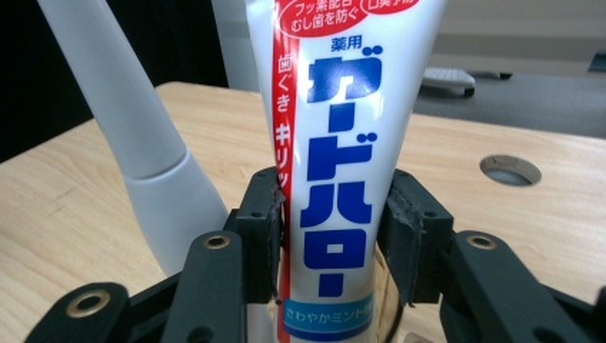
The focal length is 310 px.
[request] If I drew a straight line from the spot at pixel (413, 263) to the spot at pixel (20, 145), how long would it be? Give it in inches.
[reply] about 53.4 inches
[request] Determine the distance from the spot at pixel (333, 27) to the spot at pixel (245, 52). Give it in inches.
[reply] about 63.7 inches
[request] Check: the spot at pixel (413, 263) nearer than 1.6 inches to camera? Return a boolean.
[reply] false
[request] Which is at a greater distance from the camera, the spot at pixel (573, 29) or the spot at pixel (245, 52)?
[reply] the spot at pixel (245, 52)
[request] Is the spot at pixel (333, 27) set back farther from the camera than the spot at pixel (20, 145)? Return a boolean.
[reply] false
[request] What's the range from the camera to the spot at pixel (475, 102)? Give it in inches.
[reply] about 62.6 inches
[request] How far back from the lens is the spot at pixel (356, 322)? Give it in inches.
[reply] about 3.5 inches
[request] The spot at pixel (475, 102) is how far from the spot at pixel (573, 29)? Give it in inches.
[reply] about 24.8 inches
